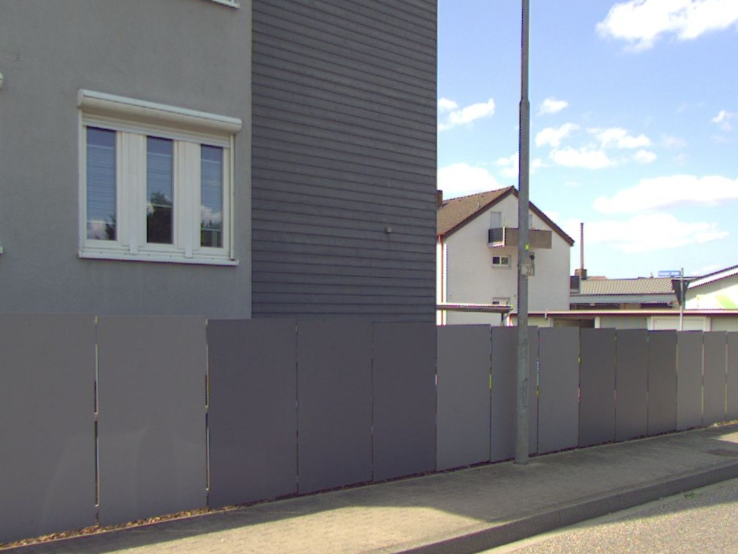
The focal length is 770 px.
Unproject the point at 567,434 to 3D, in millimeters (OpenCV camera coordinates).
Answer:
(2328, 1801, 9257)

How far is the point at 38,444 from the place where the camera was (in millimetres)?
4699

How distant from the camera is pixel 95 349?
198 inches

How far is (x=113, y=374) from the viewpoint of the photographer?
512 centimetres

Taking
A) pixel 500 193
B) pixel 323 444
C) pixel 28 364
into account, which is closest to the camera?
pixel 28 364

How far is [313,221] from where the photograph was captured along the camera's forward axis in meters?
10.4

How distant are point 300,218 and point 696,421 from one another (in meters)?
6.49

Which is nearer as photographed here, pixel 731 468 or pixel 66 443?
pixel 66 443

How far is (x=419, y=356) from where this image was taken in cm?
739

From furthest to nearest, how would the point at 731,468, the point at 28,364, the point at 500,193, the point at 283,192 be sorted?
1. the point at 500,193
2. the point at 283,192
3. the point at 731,468
4. the point at 28,364

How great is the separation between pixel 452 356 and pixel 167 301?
2.91 meters

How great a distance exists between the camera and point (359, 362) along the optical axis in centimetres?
684

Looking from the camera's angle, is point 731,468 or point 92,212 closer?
point 92,212

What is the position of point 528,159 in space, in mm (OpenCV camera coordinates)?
(1675, -1193, 8463)

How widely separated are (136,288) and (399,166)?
213 inches

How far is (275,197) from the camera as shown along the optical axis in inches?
393

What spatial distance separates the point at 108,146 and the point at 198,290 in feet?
5.34

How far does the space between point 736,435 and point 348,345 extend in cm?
698

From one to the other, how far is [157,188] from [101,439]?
3301 millimetres

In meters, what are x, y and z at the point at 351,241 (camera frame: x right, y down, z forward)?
(-0.27, -0.47, 10.94)

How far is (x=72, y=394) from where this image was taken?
4.89 m

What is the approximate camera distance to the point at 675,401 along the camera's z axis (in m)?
11.3

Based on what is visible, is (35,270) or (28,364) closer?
(28,364)
